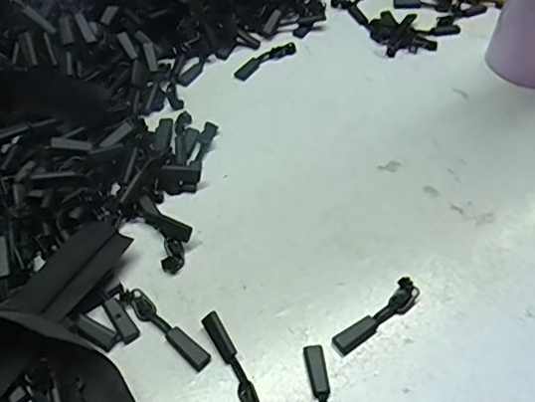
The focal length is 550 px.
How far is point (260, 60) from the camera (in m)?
0.422
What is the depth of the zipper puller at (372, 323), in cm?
28.1
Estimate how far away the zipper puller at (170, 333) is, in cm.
27.4
